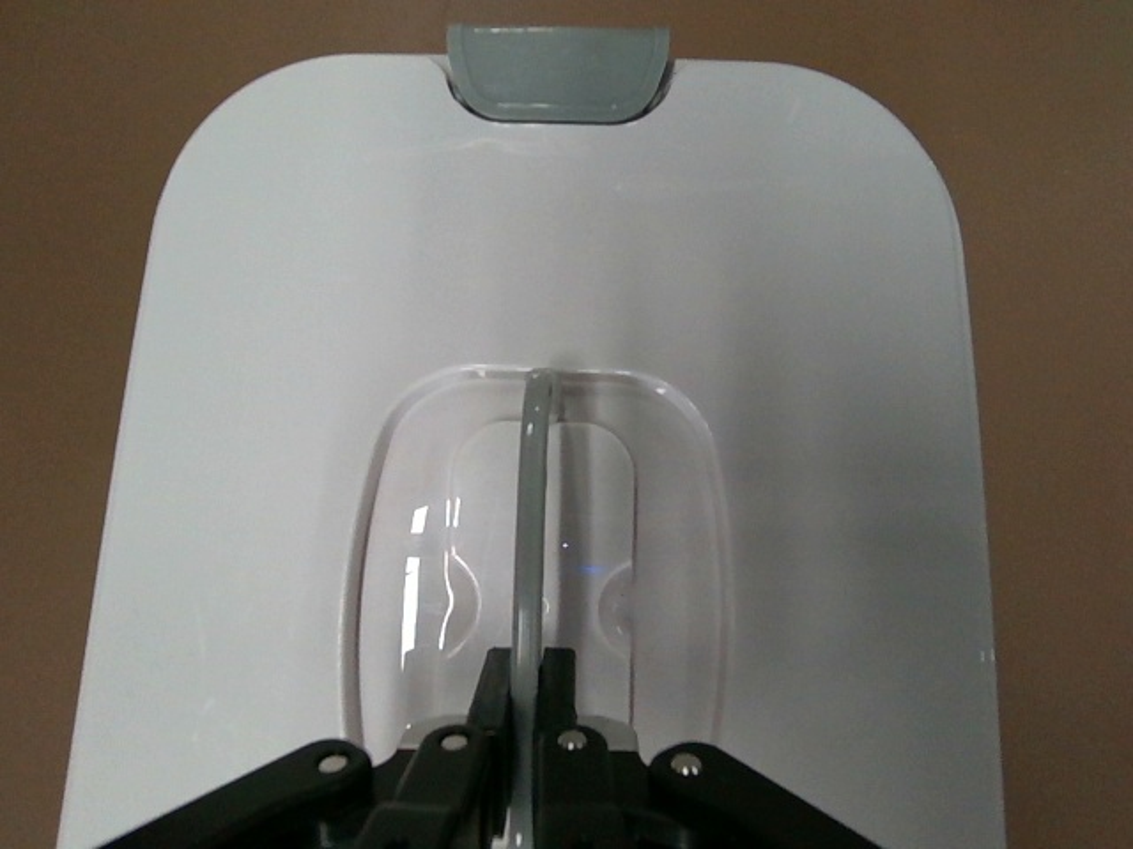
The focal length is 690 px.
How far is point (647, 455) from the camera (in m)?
0.19
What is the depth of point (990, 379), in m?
0.35
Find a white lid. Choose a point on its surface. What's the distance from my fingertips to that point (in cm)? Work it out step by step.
Where the fingertips would meet: at (528, 691), depth ≈ 16.4 cm
White lid: at (321, 319), depth ≈ 19.9 cm
Ahead = object depth − fingertip depth = 19.9 − 16.4 = 3.5 cm
Right of the fingertips ≈ -6.2 cm
Down from the fingertips ≈ -9.5 cm
Distance = √(ahead² + right² + down²) = √(3.5² + (-6.2)² + (-9.5)²) = 11.9 cm
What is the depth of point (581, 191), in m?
0.21
